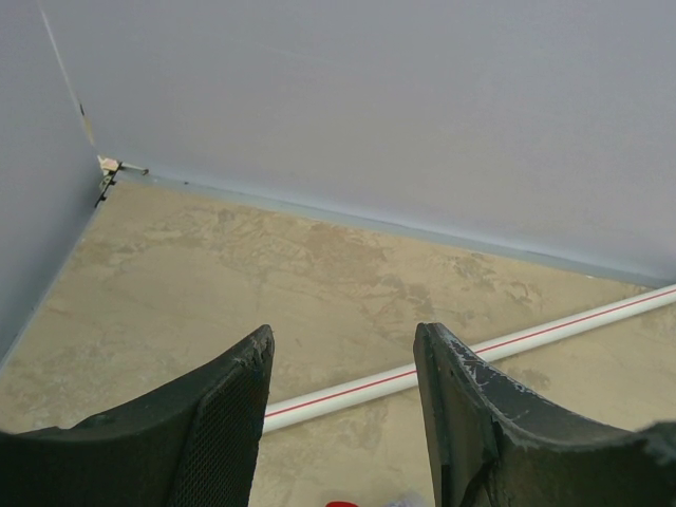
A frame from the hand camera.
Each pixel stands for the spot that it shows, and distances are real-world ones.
The spot at pixel 67,175 and the spot at pixel 446,168 sit about 0.469 m from each other.
The spot at pixel 427,369 and the spot at pixel 411,289 sit about 0.467 m from each other.
The spot at pixel 339,486 and the spot at pixel 327,167 sit about 0.374 m from each other.
The spot at pixel 339,486 lies at roughly 0.448 m from the camera.
The spot at pixel 446,168 has a depth from the camera of 0.564 m.
Seen from the camera, the spot at pixel 411,289 lies at a depth of 0.594 m.
